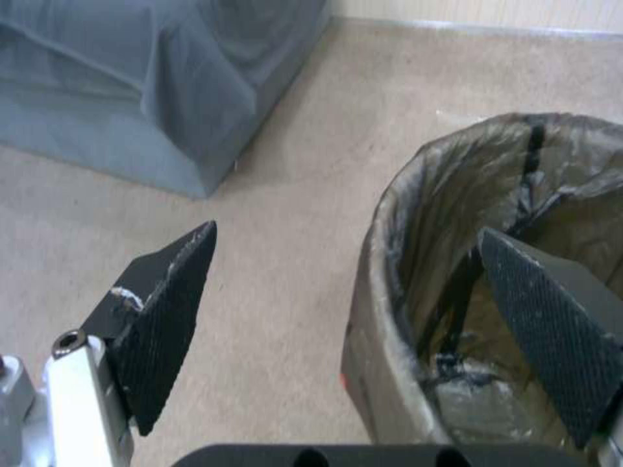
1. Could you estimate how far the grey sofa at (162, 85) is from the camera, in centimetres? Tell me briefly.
Measured from the camera, the grey sofa at (162, 85) is 46.5 cm away.
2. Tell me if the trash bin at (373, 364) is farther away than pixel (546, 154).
no
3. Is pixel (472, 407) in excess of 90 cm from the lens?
no
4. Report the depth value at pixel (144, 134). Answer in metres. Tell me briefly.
Along the camera's viewing axis, pixel (144, 134) is 0.609 m out.
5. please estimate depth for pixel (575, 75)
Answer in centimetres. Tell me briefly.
The distance between the lens and pixel (575, 75) is 80.1 cm.
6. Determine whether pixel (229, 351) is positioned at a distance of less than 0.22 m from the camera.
no
